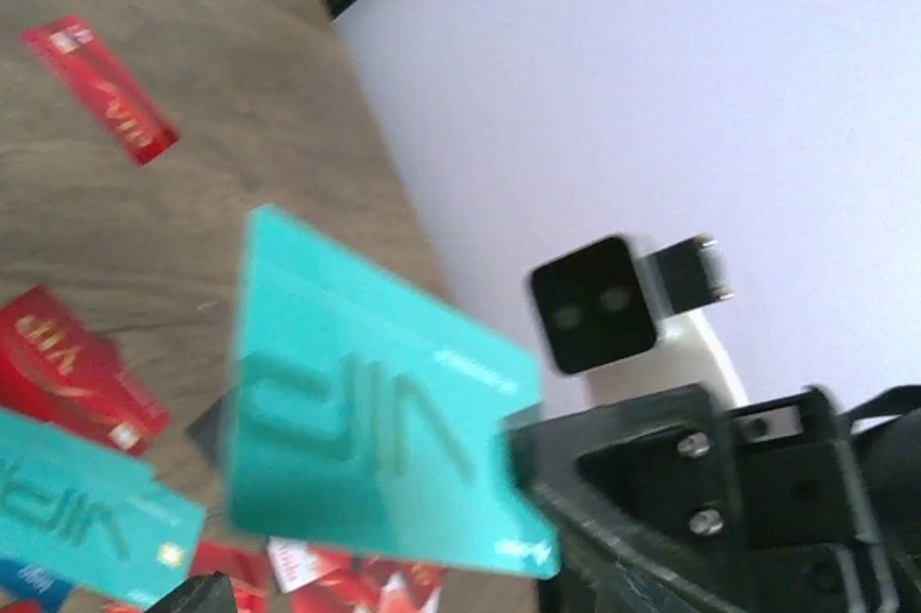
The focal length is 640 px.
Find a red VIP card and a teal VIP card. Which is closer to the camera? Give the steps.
Red VIP card: at (66, 43), depth ≈ 35.8 cm
Teal VIP card: at (376, 399), depth ≈ 11.3 cm
Depths: 11.3 < 35.8
Answer: teal VIP card
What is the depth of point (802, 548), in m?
0.16
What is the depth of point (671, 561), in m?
0.15
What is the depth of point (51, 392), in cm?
27.4
